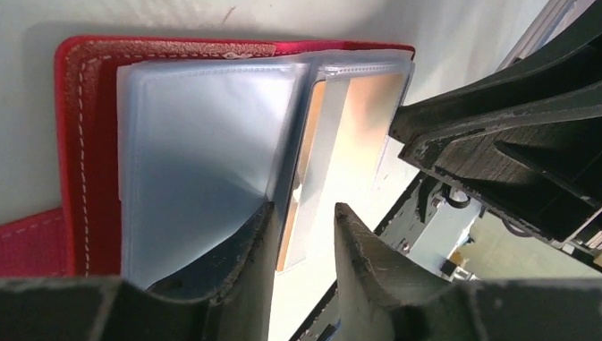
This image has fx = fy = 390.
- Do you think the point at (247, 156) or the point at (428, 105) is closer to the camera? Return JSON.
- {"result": "point at (247, 156)"}
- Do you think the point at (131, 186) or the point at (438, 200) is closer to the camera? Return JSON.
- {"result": "point at (131, 186)"}
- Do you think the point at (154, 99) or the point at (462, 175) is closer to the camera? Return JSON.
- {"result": "point at (154, 99)"}
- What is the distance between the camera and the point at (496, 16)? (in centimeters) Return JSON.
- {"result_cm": 28.2}
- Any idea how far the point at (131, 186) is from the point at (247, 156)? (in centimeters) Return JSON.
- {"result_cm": 3.7}
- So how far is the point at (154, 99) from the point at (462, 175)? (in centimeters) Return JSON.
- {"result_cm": 12.9}
